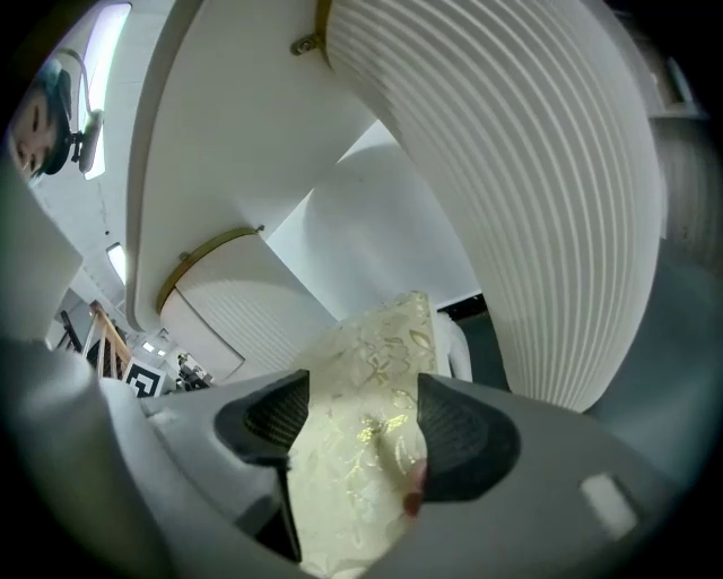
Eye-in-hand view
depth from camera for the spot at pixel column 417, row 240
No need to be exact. about 0.56 meters
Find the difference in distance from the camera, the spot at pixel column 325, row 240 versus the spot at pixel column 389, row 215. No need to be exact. about 0.13 meters
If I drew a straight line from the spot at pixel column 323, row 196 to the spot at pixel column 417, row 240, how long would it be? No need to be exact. about 0.36 meters
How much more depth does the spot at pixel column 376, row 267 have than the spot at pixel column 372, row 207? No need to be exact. about 0.14 meters
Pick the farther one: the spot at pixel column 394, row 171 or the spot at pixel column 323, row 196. the spot at pixel column 323, row 196
